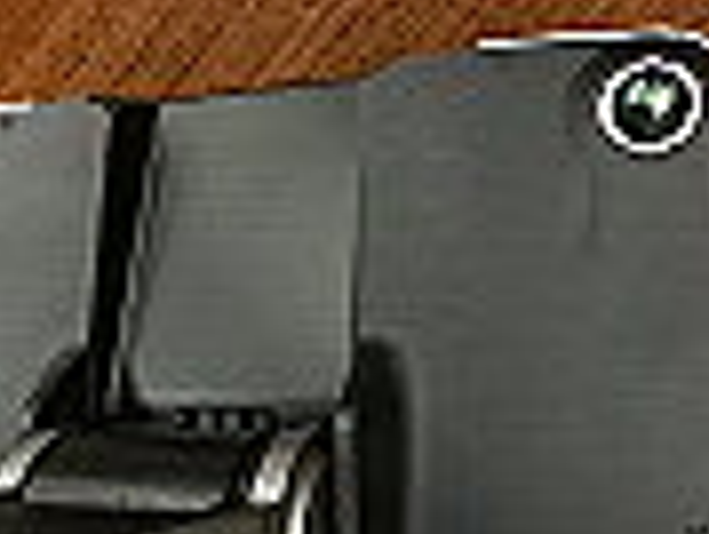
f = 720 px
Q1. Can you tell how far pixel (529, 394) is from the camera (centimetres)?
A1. 38.4 cm or so.

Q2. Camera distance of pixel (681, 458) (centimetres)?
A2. Approximately 35.8 cm.

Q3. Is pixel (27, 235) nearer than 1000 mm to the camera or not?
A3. yes

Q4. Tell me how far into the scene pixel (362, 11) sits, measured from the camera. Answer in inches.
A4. The camera is 29.6 in from pixel (362, 11).

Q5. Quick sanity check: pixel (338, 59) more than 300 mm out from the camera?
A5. yes

